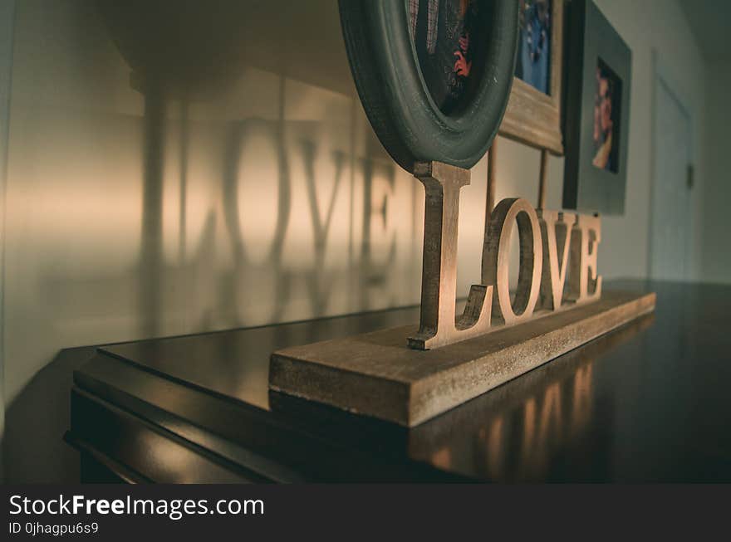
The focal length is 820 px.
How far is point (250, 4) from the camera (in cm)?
72.6
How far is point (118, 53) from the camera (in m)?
0.62
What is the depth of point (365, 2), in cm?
48.2
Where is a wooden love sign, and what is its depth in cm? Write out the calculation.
Location: (485, 318)
Edges: (272, 391), (598, 245)
Apparent span = sqrt((598 - 272)^2 + (391 - 245)^2) = 357 px
Real span: about 24.0 cm
Distance from the camera = focal length * real span / apparent span = 820 * 24.0 / 357 = 55.1 cm
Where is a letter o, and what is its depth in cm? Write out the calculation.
Location: (502, 258)
Edges: (514, 198), (514, 323)
Apparent span = 323 - 198 = 125 px
Real span: about 9.7 cm
Distance from the camera = focal length * real span / apparent span = 820 * 9.7 / 125 = 63.6 cm
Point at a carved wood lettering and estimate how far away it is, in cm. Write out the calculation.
Location: (493, 298)
Edges: (423, 265), (596, 258)
Apparent span = sqrt((596 - 423)^2 + (265 - 258)^2) = 173 px
Real span: about 13.1 cm
Distance from the camera = focal length * real span / apparent span = 820 * 13.1 / 173 = 62.1 cm
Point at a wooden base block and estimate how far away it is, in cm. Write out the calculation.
Location: (445, 368)
Edges: (269, 388), (651, 308)
Apparent span = sqrt((651 - 269)^2 + (388 - 308)^2) = 390 px
Real span: about 24.2 cm
Distance from the camera = focal length * real span / apparent span = 820 * 24.2 / 390 = 50.9 cm
